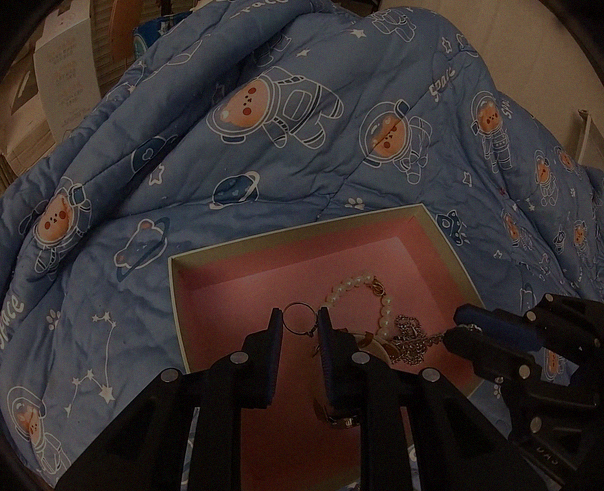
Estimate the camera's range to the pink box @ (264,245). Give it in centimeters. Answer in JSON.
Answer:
{"value_cm": 14.4}
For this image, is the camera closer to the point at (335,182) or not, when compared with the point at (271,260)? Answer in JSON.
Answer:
{"value": false}
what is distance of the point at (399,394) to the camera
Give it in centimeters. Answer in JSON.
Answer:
{"value_cm": 6.3}
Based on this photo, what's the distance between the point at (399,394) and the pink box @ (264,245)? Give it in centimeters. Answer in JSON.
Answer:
{"value_cm": 11.2}
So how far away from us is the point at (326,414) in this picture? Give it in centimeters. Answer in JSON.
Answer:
{"value_cm": 10.3}
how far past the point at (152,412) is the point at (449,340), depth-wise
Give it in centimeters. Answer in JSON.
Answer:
{"value_cm": 4.5}
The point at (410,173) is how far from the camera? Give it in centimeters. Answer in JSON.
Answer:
{"value_cm": 23.1}
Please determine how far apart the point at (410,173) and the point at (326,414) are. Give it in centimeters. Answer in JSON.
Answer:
{"value_cm": 24.5}
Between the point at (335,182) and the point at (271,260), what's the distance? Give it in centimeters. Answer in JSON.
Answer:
{"value_cm": 11.1}
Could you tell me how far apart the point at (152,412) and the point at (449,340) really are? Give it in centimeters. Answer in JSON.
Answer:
{"value_cm": 13.0}
